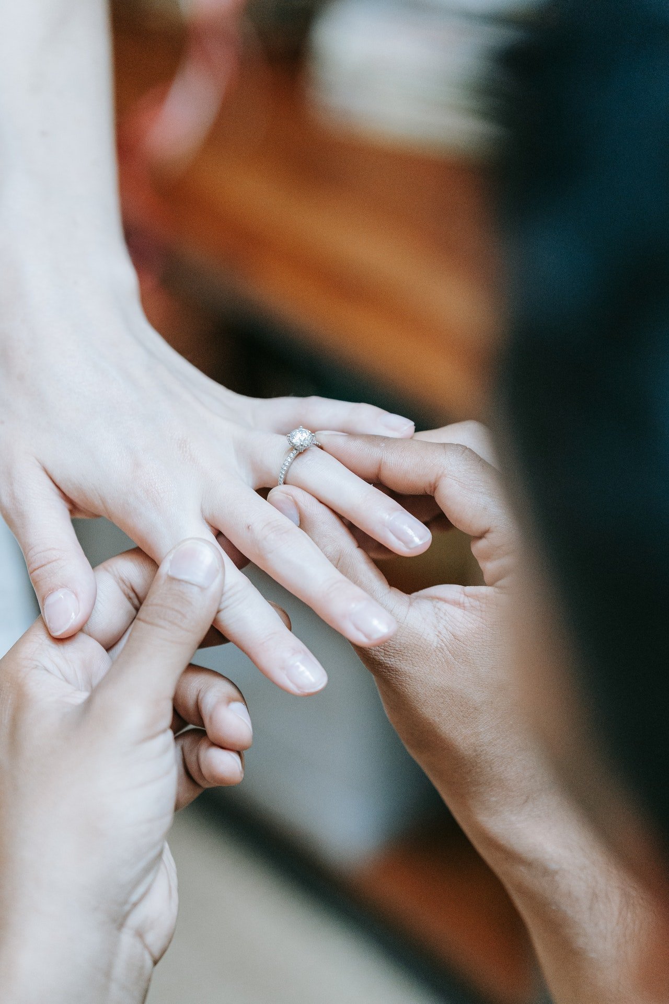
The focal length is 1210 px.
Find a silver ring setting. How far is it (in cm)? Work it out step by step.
Pixel: (297, 448)
Opposite edges: (279, 486), (307, 429)
Span in the image = sqrt((307 - 279)**2 + (486 - 429)**2) = 64 px
Actual span ~ 1.9 cm
Depth = focal length * actual span / span in the image = 1210 * 1.9 / 64 = 35.9 cm
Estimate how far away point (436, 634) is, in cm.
32.5
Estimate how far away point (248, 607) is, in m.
0.328
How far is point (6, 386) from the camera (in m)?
0.372
